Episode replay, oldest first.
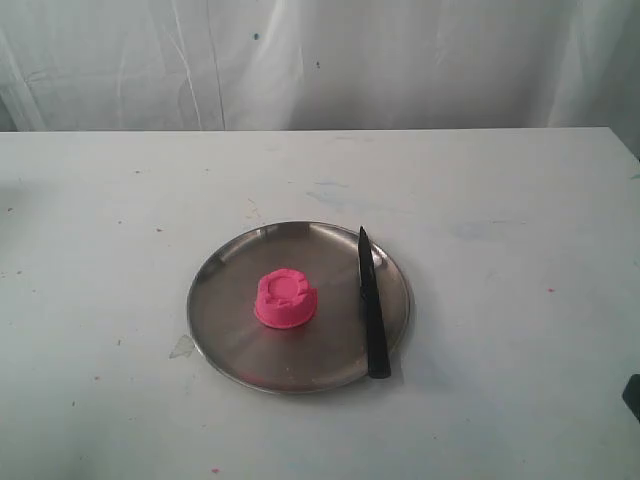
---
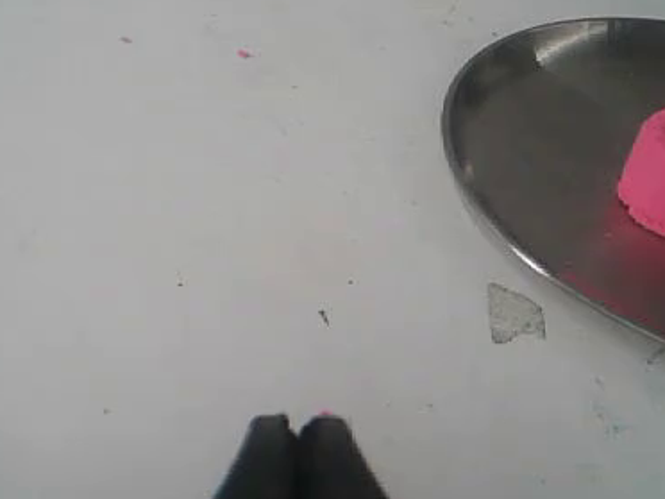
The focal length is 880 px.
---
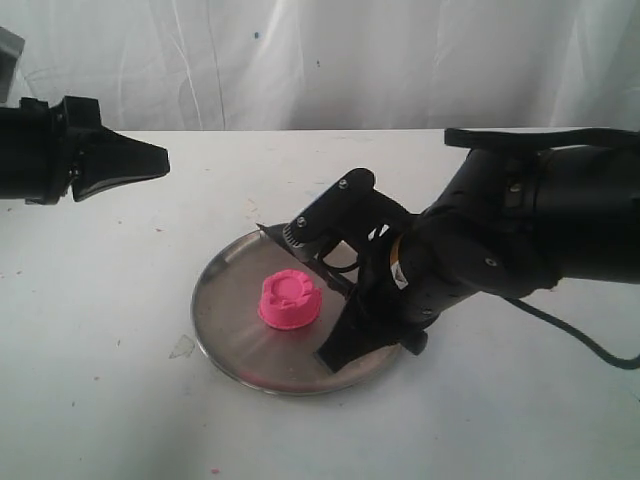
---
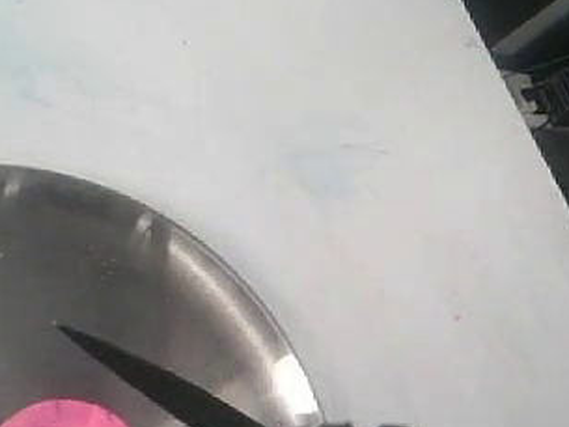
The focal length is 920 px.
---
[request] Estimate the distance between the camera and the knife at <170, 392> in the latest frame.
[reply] approximately 40.1 centimeters
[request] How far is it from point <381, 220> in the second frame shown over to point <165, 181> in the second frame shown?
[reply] approximately 9.0 centimeters
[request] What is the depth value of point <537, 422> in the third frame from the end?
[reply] approximately 28.3 centimeters
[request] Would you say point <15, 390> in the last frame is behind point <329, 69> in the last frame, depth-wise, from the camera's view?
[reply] no
